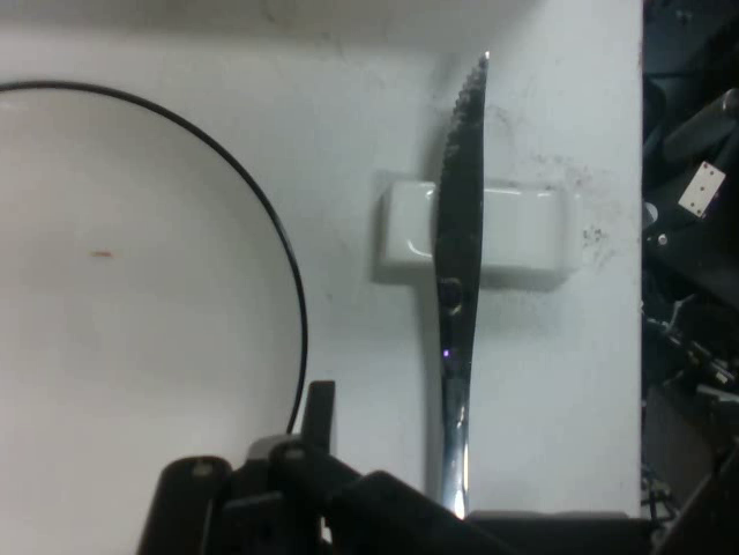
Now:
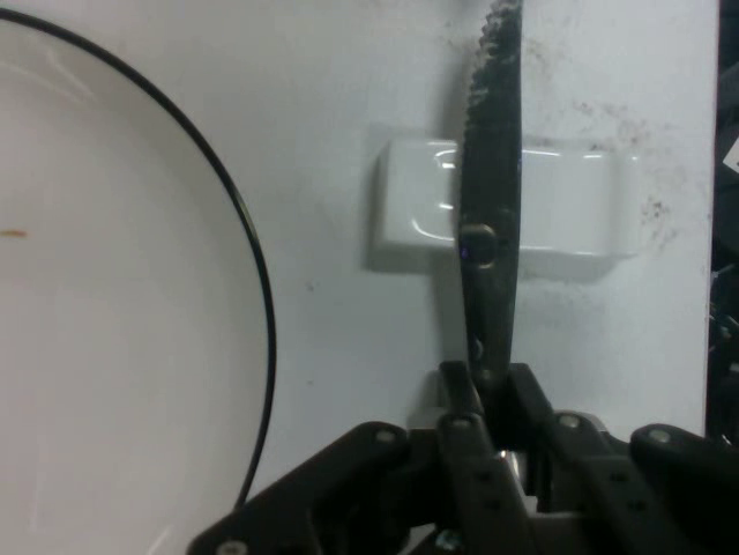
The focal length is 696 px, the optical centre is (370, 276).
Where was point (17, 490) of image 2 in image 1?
[100, 456]
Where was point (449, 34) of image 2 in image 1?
[435, 103]
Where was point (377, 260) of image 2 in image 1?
[380, 275]
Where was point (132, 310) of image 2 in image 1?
[191, 314]
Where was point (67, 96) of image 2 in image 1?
[143, 150]
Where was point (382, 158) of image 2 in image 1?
[385, 197]
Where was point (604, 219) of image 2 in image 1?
[554, 241]
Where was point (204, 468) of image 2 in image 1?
[248, 437]
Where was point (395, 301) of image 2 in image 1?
[395, 307]
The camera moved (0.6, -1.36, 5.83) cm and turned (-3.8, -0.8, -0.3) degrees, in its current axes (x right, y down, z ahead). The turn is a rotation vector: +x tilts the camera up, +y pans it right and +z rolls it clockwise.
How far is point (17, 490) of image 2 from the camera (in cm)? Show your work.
Match in image 1: (100, 456)
Lens distortion: small
Corrected for the turn = (100, 456) rotated by (3.8, 0.8, 0.3) degrees = (114, 405)
Shift in x = 114 - 17 = 97 px
Pixels from centre = 114 - 370 = -256 px
Depth = (focal length * move right - pixels from centre * move ahead) / shift = (696 * 0.6 - (-256) * 5.83) / 97 = (417.6 - (-1492.48)) / 97 = 1910.08 / 97 = 19.7 cm
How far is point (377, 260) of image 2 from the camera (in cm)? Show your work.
Match in image 1: (380, 275)
Lens distortion: small
Corrected for the turn = (380, 275) rotated by (3.8, 0.8, 0.3) degrees = (390, 229)
Shift in y = 229 - 260 = -31 px
Pixels from centre = 229 - 276 = -47 px
Depth = (focal length * move down - pixels from centre * move ahead) / shift = (696 * (-1.36) - (-47) * 5.83) / (-31) = (-946.56 - (-274.01)) / (-31) = -672.55 / (-31) = 21.7 cm
